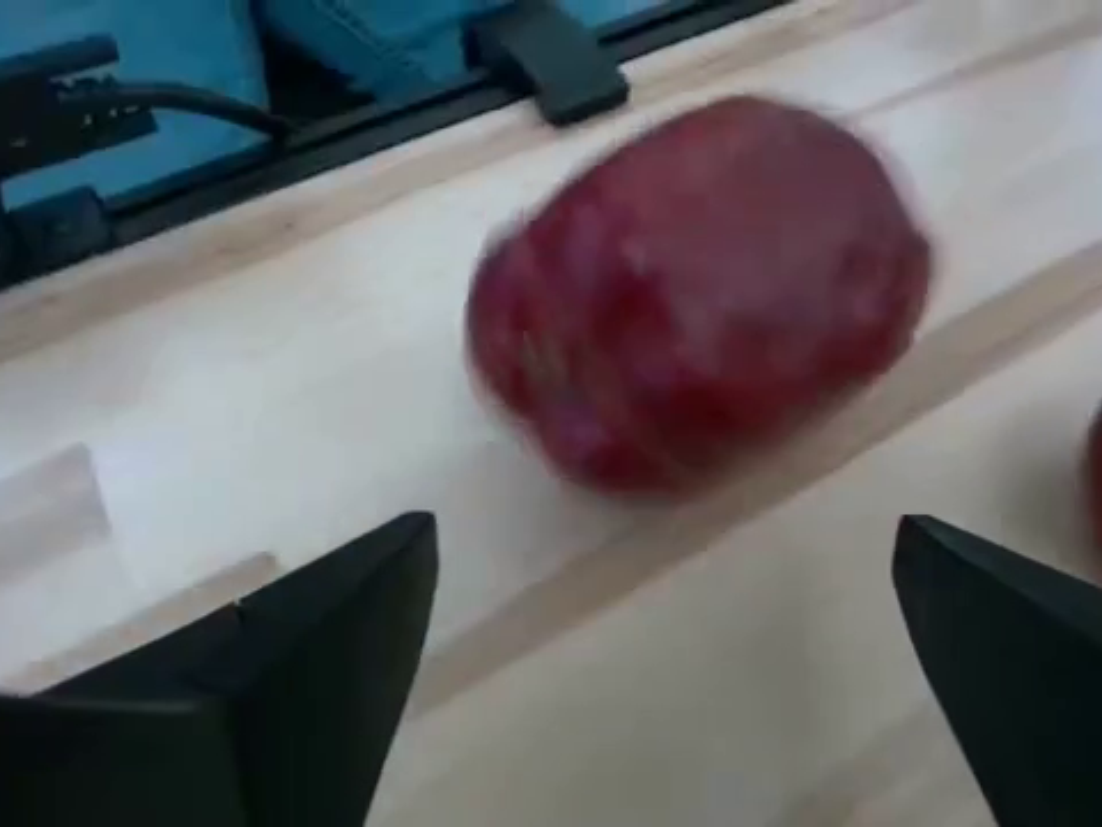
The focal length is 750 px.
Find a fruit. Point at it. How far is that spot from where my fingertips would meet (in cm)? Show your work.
Where the fingertips would meet: pixel (670, 545), depth ≈ 10.9 cm
Fruit: pixel (696, 299), depth ≈ 10.7 cm
Ahead = object depth - fingertip depth = 10.7 - 10.9 = -0.2 cm
Right of the fingertips ≈ 0.4 cm
Down from the fingertips ≈ -3.5 cm
Straight-line distance = sqrt(ahead^2 + right^2 + down^2) = sqrt((-0.2)^2 + 0.4^2 + (-3.5)^2) = 3.5 cm
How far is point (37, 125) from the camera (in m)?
0.165
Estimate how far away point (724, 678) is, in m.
0.130
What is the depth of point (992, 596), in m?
0.083
